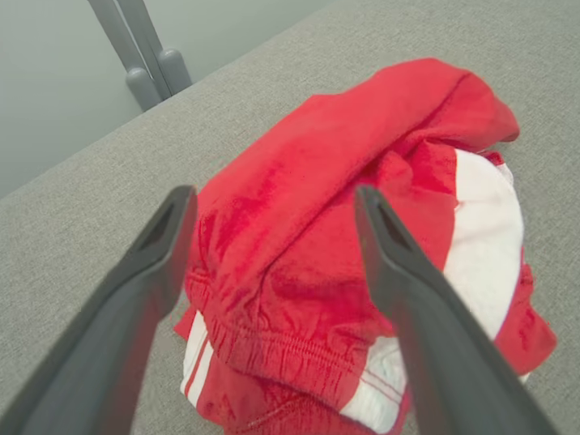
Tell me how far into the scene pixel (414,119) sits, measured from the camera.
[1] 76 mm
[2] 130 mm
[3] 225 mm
[3]
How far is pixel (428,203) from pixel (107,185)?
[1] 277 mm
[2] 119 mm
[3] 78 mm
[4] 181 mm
[1]
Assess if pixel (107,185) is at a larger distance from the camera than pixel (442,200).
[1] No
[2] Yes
[2]
